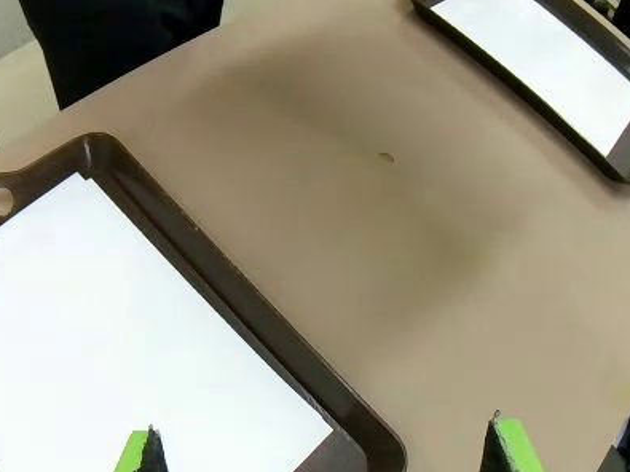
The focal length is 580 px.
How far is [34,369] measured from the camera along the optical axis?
1.282ft

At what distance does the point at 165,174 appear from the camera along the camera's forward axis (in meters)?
0.51

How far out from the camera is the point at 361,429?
0.42 m

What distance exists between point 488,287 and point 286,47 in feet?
1.11

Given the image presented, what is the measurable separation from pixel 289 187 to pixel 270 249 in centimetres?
6.8

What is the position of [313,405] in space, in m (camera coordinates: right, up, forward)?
(-0.001, -0.130, 0.430)

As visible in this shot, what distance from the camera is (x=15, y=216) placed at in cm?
44.6

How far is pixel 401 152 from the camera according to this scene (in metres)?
0.58

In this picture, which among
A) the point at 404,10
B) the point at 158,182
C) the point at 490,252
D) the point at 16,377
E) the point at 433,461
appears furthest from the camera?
the point at 404,10

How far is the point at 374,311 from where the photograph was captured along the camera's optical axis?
48.8 cm

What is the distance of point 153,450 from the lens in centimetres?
12.6

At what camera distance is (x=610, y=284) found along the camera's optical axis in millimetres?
567

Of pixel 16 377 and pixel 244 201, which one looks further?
pixel 244 201

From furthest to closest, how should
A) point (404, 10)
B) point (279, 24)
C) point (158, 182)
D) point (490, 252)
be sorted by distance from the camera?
1. point (404, 10)
2. point (279, 24)
3. point (490, 252)
4. point (158, 182)

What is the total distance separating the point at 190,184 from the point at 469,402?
31.1cm

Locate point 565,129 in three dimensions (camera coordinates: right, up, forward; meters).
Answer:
(0.300, 0.129, 0.642)

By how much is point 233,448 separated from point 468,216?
0.32 m

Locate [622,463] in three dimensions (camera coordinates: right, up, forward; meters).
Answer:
(0.387, -0.280, 0.611)

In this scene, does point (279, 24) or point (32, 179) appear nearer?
point (32, 179)

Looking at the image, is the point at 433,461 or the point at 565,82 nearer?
the point at 433,461

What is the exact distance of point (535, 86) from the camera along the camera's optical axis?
2.267ft

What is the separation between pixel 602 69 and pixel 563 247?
357 mm

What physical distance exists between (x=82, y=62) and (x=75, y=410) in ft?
1.56
